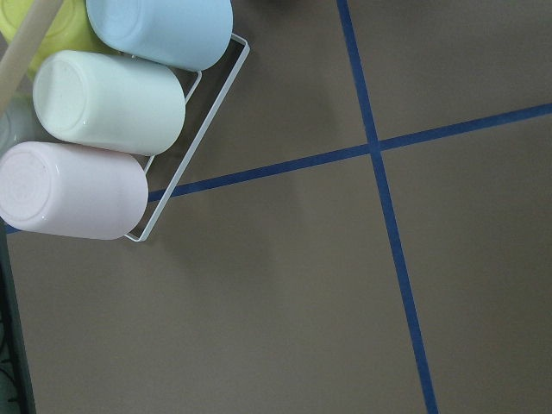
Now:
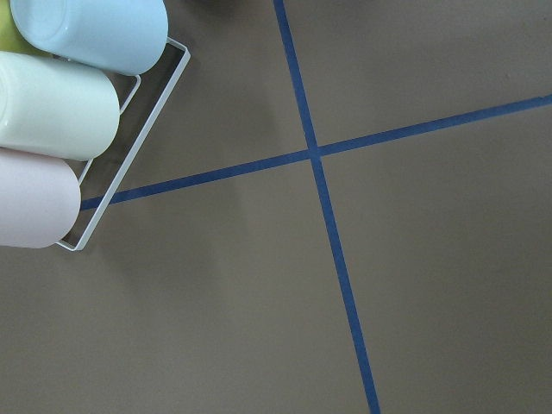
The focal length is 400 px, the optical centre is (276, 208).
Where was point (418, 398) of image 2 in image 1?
[479, 402]
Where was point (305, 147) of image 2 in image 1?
[365, 142]
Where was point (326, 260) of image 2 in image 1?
[385, 257]
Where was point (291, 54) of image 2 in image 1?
[351, 46]
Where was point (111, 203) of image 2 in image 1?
[172, 197]
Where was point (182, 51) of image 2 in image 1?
[242, 45]
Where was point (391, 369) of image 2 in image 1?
[450, 371]
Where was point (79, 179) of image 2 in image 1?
[144, 173]
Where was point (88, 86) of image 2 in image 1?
[157, 83]
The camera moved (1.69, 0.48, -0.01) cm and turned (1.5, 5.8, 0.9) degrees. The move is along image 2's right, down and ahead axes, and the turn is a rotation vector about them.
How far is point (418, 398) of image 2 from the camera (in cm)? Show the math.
In image 1: (479, 402)
Lens distortion: small
Corrected for the turn = (479, 402) rotated by (-1.5, -5.8, -0.9) degrees = (436, 403)
Parallax in x = 436 - 418 = 18 px
Pixels from centre = 436 - 276 = 160 px
Depth = (focal length * move right - pixels from centre * move ahead) / parallax = (400 * 1.69 - 160 * (-0.01)) / 18 = (676 - (-1.6)) / 18 = 677.6 / 18 = 37.6 cm
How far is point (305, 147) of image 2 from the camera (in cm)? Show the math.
In image 1: (365, 142)
Lens distortion: small
Corrected for the turn = (365, 142) rotated by (-1.5, -5.8, -0.9) degrees = (322, 153)
Parallax in x = 322 - 305 = 17 px
Pixels from centre = 322 - 276 = 46 px
Depth = (focal length * move right - pixels from centre * move ahead) / parallax = (400 * 1.69 - 46 * (-0.01)) / 17 = (676 - (-0.46)) / 17 = 676.46 / 17 = 39.8 cm
